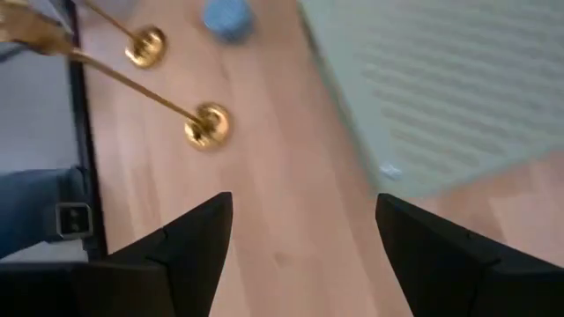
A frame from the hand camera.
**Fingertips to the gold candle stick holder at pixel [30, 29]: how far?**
Approx. 18.2cm.

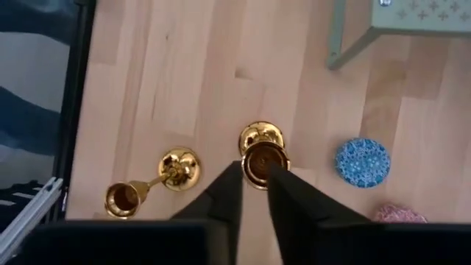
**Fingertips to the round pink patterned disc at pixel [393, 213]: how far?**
Approx. 29.7cm.

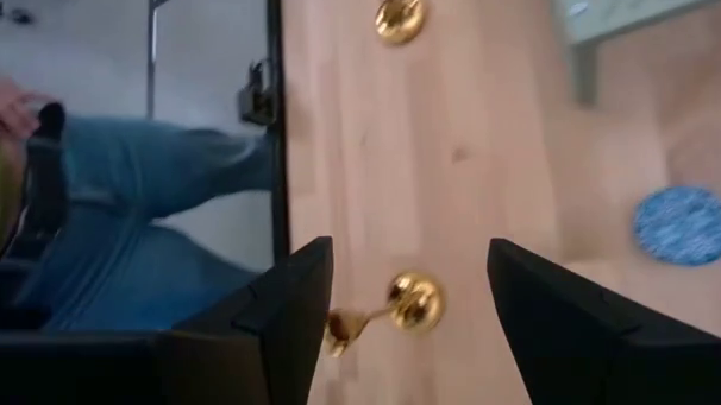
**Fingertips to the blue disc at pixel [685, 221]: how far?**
Approx. 28.4cm.

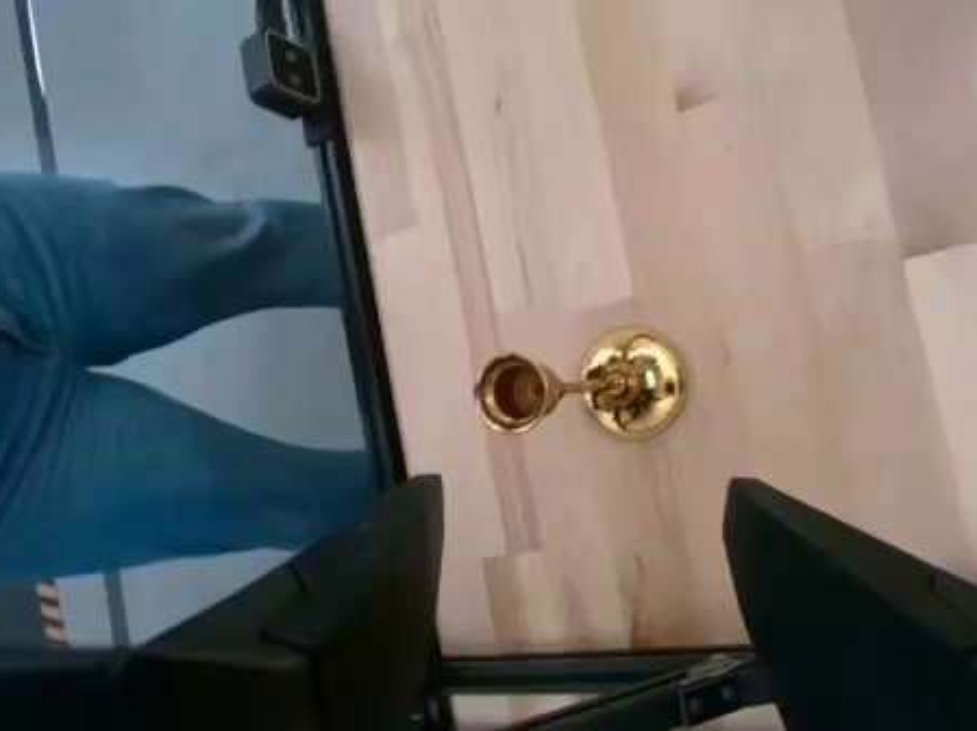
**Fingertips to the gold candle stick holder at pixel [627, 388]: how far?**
Approx. 31.6cm.

